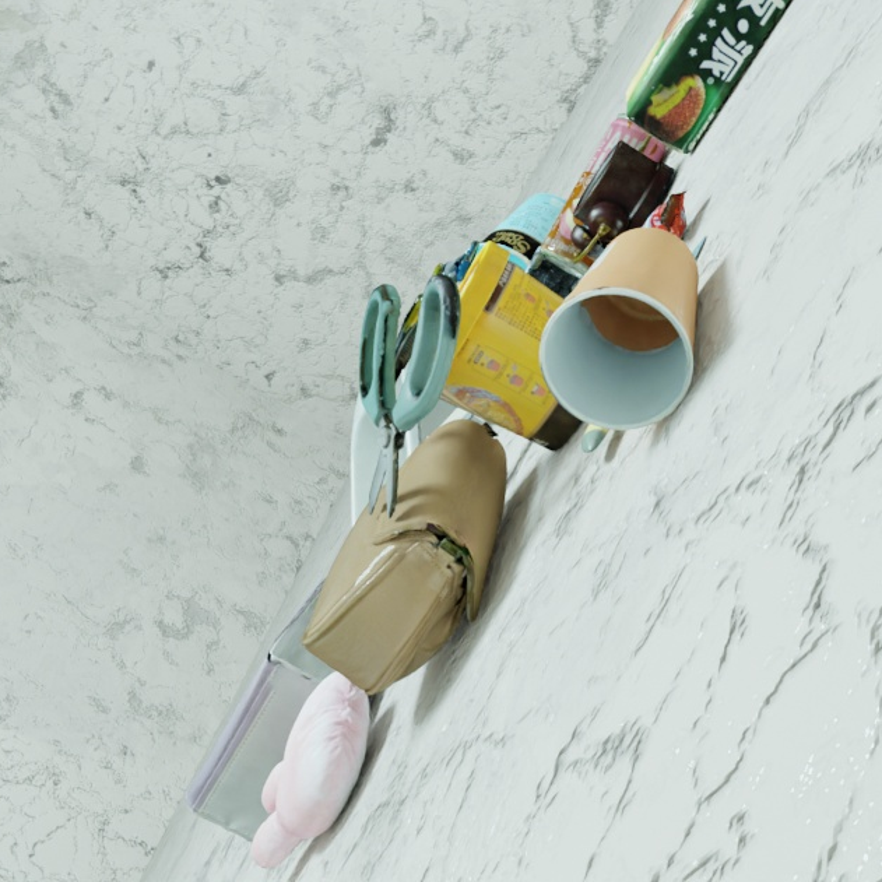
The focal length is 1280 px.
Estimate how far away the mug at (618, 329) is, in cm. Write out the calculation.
Edge pixels: (625, 231), (625, 431)
Real span across the view ~ 10.9 cm
Apparent span = 431 - 231 = 200 px
Distance = focal length * real span / apparent span = 1280 * 10.9 / 200 = 69.8 cm
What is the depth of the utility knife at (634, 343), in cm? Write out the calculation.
Edge pixels: (627, 230), (627, 430)
Real span across the view ~ 12.1 cm
Apparent span = 430 - 230 = 200 px
Distance = focal length * real span / apparent span = 1280 * 12.1 / 200 = 77.4 cm
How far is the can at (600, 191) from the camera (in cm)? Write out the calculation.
Edge pixels: (654, 136), (569, 272)
Real span across the view ~ 14.6 cm
Apparent span = sqrt((654 - 569)**2 + (272 - 136)**2) = 160 px
Distance = focal length * real span / apparent span = 1280 * 14.6 / 160 = 116.8 cm
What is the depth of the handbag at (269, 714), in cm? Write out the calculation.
Edge pixels: (320, 588), (204, 819)
Real span across the view ~ 22.1 cm
Apparent span = sqrt((320 - 204)**2 + (819 - 588)**2) = 258 px
Distance = focal length * real span / apparent span = 1280 * 22.1 / 258 = 109.6 cm
